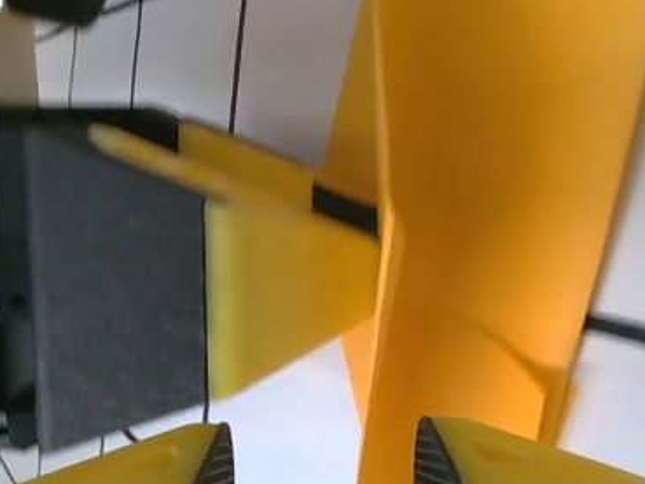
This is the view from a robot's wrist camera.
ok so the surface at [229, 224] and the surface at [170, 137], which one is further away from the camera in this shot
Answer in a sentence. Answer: As for the surface at [229, 224] and the surface at [170, 137], the farther away is the surface at [170, 137].
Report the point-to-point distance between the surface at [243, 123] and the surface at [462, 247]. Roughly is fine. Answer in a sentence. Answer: The distance of the surface at [243, 123] from the surface at [462, 247] is about 11 cm.
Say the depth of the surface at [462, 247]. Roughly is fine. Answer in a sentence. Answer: The surface at [462, 247] appears at a camera distance of 16 cm.
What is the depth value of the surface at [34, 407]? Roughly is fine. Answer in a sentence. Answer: The range from the camera to the surface at [34, 407] is 14 cm.
